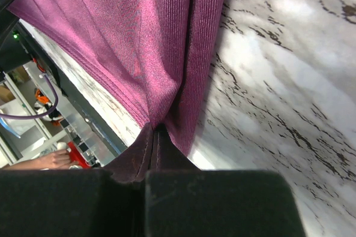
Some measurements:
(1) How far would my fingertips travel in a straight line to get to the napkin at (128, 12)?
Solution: Approximately 7.1 cm
